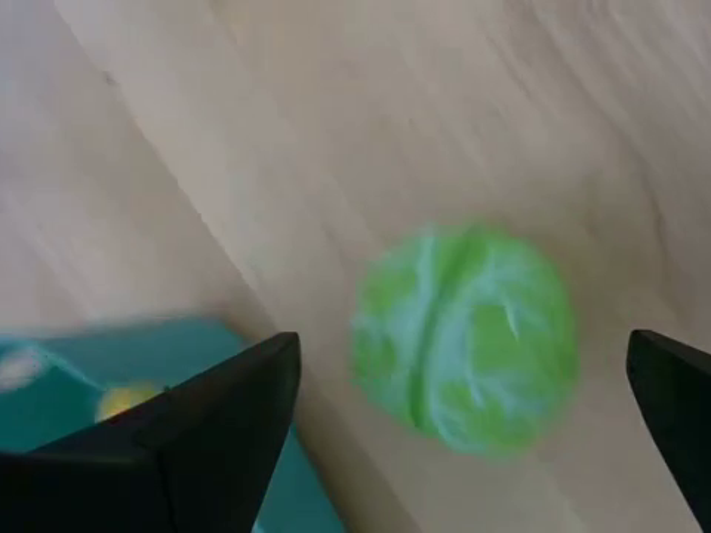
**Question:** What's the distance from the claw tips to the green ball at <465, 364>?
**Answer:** Roughly 1.6 cm

